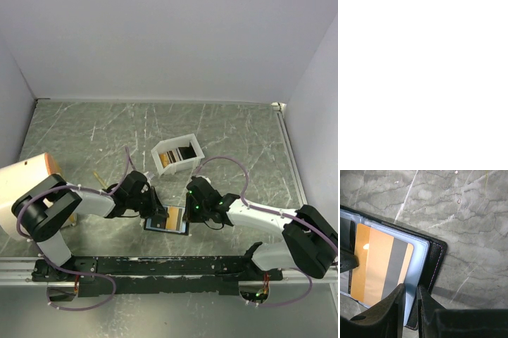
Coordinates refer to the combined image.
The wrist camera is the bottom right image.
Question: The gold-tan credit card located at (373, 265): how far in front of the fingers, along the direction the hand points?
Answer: About 0.7 inches.

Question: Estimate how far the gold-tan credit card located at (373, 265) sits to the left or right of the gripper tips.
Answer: Left 1.5 inches.

